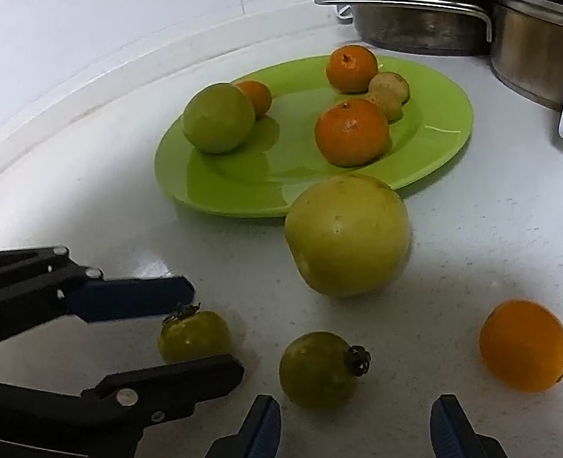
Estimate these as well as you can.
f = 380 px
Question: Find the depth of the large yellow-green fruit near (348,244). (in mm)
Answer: Maybe 135 millimeters.

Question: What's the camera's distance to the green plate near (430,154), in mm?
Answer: Maybe 196 millimeters.

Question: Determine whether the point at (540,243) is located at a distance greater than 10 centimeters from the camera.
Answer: Yes.

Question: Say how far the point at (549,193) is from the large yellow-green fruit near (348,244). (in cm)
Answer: My estimate is 14.1 centimeters.

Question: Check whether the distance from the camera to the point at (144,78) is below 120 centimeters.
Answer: Yes.

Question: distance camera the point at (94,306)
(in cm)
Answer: Roughly 14.6 centimeters.

